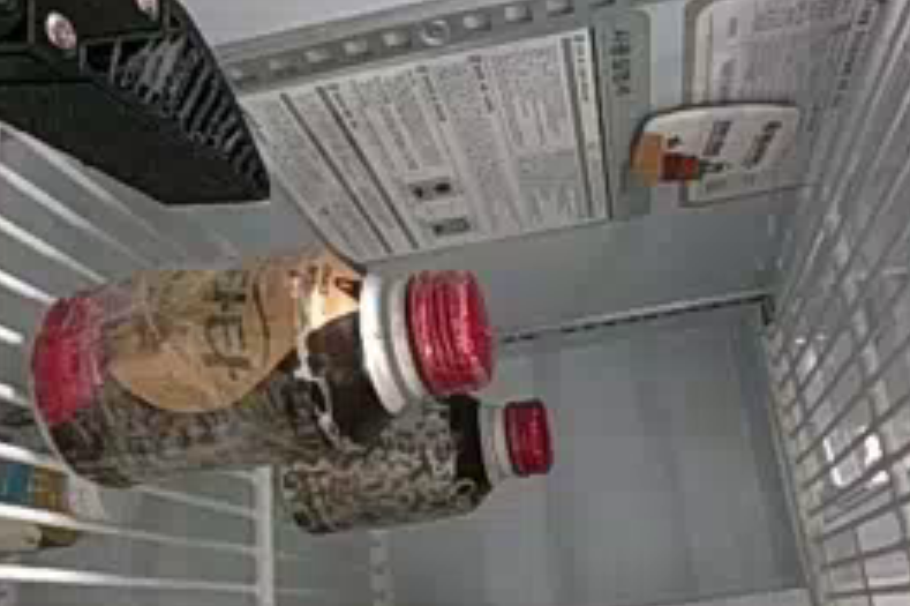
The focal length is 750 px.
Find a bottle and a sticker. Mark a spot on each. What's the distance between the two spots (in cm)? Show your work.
Bottle: at (240, 365), depth ≈ 20.5 cm
Sticker: at (437, 154), depth ≈ 31.9 cm
Gap in the image plane ≈ 10.3 cm
Depth gap = 31.9 − 20.5 = 11.4 cm
Distance = √(gap in the image plane² + depth gap²) = √(10.3² + 11.4²) = 15.4 cm
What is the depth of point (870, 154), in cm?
28.6
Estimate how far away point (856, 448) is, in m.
0.356
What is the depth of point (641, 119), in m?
0.313
